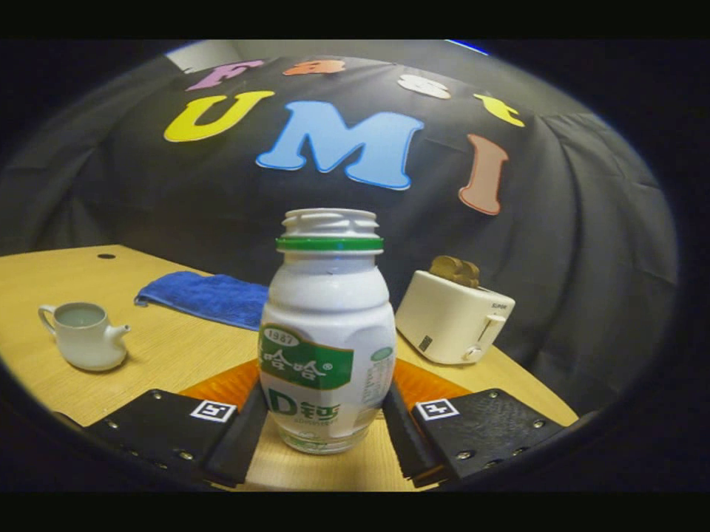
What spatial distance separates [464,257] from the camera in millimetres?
562

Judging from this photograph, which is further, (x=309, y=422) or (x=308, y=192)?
(x=308, y=192)

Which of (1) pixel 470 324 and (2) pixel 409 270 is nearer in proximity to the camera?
(1) pixel 470 324

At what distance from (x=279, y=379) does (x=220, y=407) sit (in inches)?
1.20

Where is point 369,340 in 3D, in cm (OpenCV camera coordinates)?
(0.6, 3.2, 8.0)

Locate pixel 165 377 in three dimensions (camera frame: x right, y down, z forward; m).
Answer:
(-0.180, 0.123, 0.128)

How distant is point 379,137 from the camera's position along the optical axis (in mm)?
465

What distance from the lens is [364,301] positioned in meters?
0.08

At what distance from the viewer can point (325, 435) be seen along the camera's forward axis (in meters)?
0.08

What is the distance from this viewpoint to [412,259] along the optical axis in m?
0.54

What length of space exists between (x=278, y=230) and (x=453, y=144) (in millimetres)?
576

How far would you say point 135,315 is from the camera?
196mm

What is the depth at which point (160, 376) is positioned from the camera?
12.5cm

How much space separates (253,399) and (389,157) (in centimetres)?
56.7

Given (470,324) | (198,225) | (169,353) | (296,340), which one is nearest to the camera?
(296,340)

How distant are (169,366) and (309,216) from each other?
23.2 centimetres

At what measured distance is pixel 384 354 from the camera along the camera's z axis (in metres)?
0.09

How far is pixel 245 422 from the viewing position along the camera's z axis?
0.189 feet

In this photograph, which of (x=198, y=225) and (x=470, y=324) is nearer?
(x=470, y=324)

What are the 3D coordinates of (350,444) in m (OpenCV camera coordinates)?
(0.006, 0.126, 0.095)

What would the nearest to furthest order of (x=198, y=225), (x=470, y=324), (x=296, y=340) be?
(x=296, y=340) → (x=470, y=324) → (x=198, y=225)

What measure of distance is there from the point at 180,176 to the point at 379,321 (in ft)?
2.15

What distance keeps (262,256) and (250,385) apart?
0.45 metres
